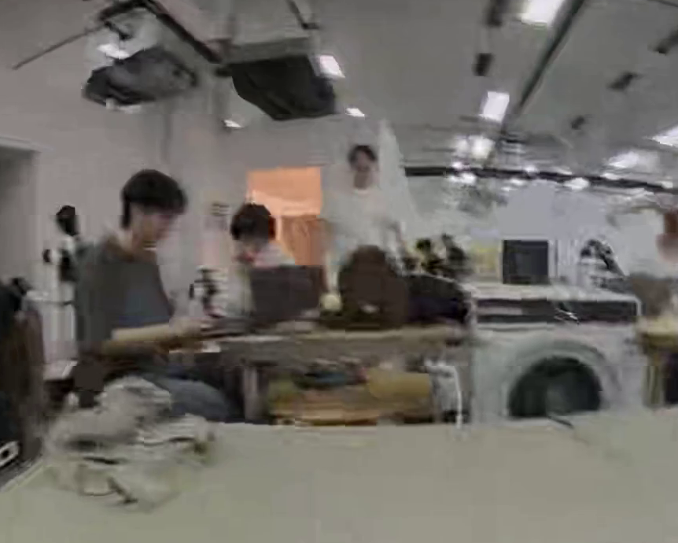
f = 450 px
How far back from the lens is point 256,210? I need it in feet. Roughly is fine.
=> 7
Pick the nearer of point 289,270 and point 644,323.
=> point 644,323
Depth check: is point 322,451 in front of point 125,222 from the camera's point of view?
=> yep
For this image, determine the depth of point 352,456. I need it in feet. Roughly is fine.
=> 3
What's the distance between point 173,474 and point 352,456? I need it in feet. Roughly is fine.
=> 1
